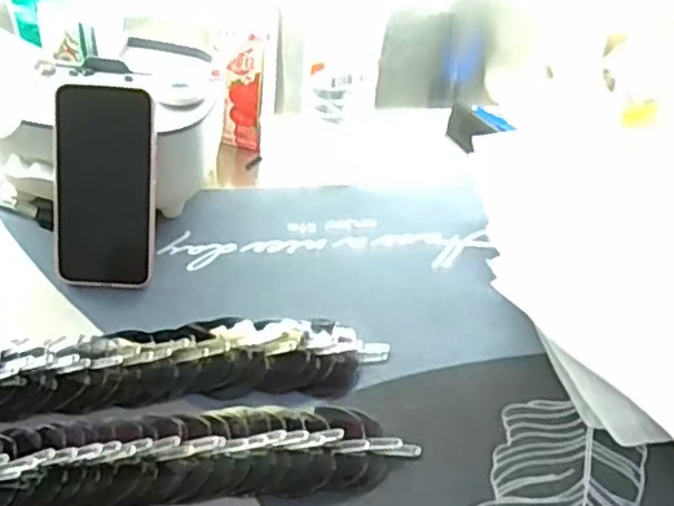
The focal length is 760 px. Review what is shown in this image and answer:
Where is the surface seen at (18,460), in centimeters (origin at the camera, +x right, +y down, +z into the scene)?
(-20.1, 13.1, 47.5)

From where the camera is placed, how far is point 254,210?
0.71m

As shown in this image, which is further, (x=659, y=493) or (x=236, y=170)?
(x=236, y=170)

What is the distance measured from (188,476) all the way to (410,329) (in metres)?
0.22

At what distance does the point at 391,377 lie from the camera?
0.57 meters

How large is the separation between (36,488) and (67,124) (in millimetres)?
273

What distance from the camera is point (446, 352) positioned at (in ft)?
1.96

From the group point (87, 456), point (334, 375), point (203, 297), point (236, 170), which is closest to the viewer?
point (87, 456)

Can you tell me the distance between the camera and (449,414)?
0.55m

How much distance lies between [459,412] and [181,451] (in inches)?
7.88

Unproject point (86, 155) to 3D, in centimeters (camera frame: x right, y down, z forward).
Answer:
(-19.7, -7.6, 59.0)

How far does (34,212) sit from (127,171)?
14.2 cm

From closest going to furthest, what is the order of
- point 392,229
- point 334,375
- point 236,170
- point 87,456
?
point 87,456 < point 334,375 < point 392,229 < point 236,170

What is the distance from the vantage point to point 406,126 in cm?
83.1

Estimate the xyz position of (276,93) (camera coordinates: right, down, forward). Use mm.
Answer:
(-62, -162, 773)

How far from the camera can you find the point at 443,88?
34.69 inches

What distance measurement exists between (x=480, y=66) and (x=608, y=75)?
0.14 meters

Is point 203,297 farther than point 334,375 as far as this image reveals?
Yes

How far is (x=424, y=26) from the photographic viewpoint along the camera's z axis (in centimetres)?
82.8

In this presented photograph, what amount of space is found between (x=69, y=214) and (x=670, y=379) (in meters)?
0.48

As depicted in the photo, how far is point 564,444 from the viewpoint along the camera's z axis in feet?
1.78

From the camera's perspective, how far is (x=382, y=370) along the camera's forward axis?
0.58 meters
